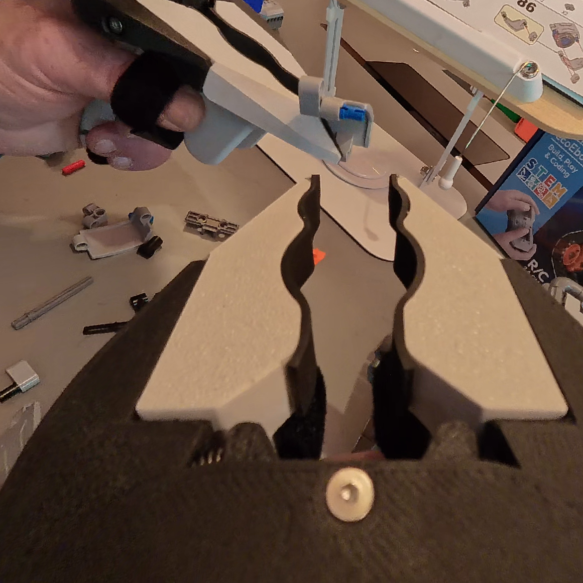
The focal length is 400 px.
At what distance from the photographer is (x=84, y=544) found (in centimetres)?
5.6

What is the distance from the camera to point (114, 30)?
0.150 meters

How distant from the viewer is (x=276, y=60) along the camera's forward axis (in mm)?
177

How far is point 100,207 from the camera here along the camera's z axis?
304 millimetres

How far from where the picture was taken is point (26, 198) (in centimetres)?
29.4

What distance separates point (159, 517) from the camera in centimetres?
5.6

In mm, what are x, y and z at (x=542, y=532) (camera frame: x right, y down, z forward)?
(30, 27, 48)

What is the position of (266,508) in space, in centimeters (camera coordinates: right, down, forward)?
(-0.2, 2.4, 5.5)

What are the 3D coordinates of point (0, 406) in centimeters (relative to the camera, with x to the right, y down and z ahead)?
(-13.3, 4.7, 23.0)

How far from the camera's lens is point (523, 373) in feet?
0.219

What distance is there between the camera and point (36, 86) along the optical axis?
18.3 cm

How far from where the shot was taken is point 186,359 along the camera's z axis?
0.077 meters
